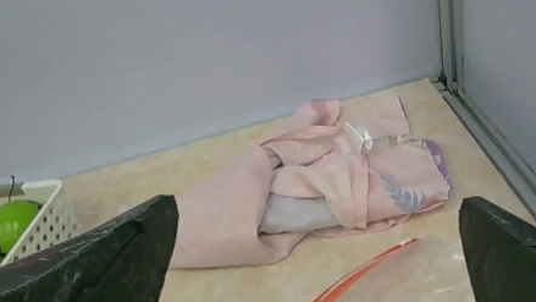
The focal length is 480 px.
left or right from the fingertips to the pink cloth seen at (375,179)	right
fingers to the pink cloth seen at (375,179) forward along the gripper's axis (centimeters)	23.4
